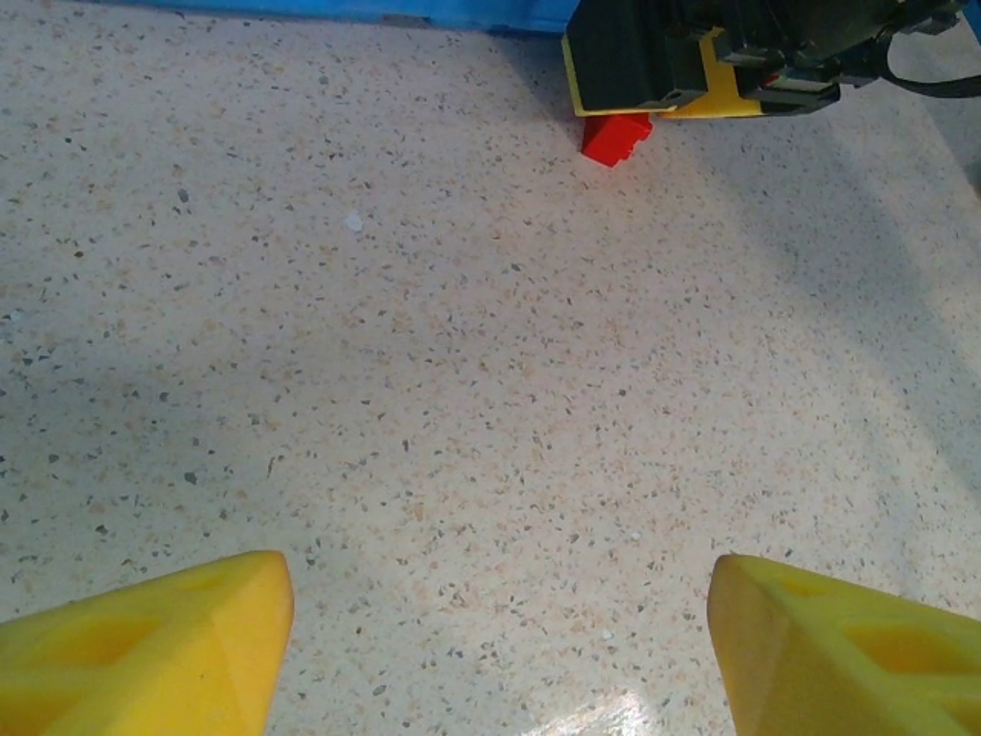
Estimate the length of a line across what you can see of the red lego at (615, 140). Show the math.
Actual size ≈ 3.3 cm
Endpoints: (581, 143), (647, 139)
Apparent size = sqrt((647 - 581)^2 + (143 - 139)^2) = 66 px
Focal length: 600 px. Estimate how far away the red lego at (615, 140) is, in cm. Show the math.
Distance from the camera = focal length * actual size / apparent size = 600 * 3.3 / 66 = 30.0 cm
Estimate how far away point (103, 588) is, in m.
0.174
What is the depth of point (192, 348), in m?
0.205
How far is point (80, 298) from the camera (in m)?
0.197
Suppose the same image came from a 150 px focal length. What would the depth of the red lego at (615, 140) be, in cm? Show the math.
Distance from the camera = focal length * actual size / apparent size = 150 * 3.3 / 66 = 7.5 cm
